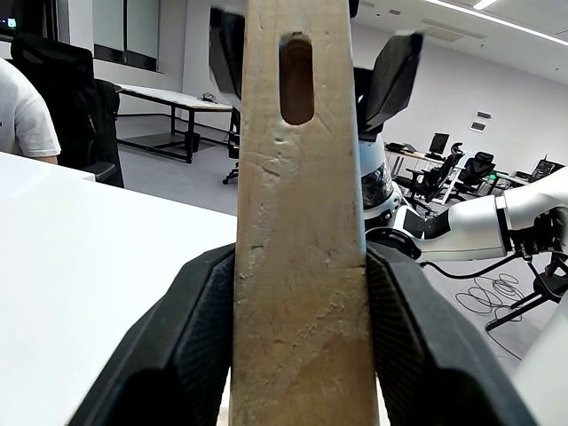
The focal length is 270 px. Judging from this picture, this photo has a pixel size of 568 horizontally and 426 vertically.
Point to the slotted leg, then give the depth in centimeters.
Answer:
[298, 222], 7.9 centimeters

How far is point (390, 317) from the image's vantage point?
0.064 m

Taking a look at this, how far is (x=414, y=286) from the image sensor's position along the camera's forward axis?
64 mm

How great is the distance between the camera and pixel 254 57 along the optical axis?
9.2cm

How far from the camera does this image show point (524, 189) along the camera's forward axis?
30.3 centimetres

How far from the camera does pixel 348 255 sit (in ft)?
0.256

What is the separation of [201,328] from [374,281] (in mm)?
46

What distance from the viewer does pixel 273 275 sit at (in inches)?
3.04

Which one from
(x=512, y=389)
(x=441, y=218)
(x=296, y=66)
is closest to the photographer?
(x=512, y=389)

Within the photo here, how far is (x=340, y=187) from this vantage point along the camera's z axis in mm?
82

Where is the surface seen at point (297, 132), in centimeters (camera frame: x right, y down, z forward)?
(0.2, -3.1, 8.5)

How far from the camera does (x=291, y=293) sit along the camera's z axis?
0.076 m

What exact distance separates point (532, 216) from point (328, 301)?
33.0 cm

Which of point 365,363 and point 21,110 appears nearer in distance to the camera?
point 365,363

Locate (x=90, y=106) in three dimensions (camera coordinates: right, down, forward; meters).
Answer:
(-0.815, -0.502, 1.087)

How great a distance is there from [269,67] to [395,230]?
10.70 inches

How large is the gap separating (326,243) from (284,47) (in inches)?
2.74

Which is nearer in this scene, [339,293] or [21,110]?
[339,293]
